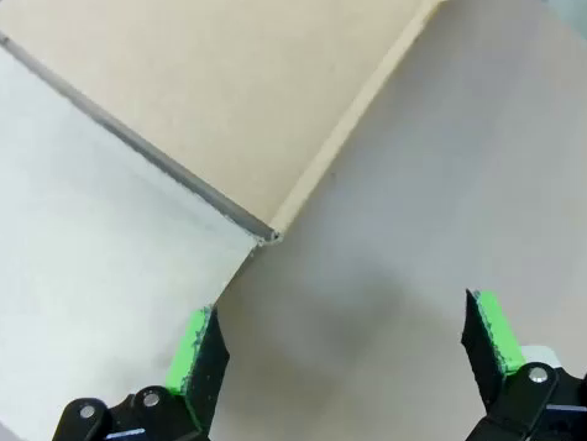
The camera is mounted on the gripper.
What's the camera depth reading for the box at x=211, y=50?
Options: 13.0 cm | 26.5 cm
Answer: 13.0 cm
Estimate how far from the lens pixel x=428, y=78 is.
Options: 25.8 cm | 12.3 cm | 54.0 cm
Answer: 25.8 cm
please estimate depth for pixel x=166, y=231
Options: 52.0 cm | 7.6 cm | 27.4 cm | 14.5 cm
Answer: 14.5 cm
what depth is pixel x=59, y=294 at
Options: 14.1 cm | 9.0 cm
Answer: 14.1 cm
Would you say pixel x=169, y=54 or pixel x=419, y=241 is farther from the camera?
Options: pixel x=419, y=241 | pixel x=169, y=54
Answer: pixel x=419, y=241
